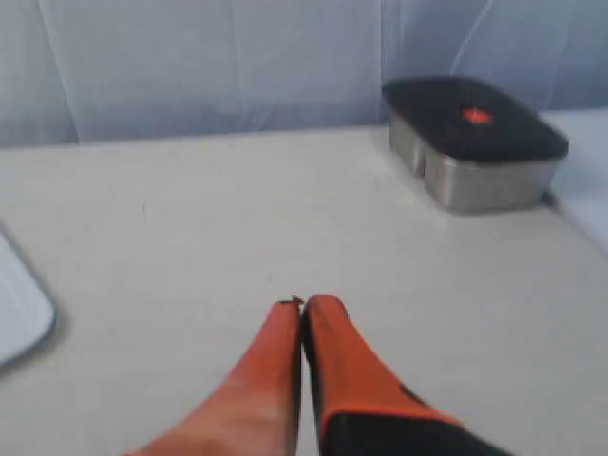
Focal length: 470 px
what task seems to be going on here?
it's not clear, since the gripper is just over the table and isn't visibly holding anything.
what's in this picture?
a blurry view of a pale tabletop with reddish-orange gripper fingers at the bottom, a silvery box-like object with a black top at the back right, and part of a white object on the left.
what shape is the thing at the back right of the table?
it's boxy, with rounded corners and a flat top.
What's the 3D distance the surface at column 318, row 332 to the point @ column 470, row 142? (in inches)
approx. 17.3 inches
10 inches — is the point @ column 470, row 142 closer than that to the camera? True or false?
false
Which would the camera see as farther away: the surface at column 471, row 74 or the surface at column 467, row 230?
the surface at column 471, row 74
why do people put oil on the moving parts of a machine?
oil cuts down friction, so the parts move smoothly and wear out more slowly.
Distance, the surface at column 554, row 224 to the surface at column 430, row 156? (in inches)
approx. 5.7 inches
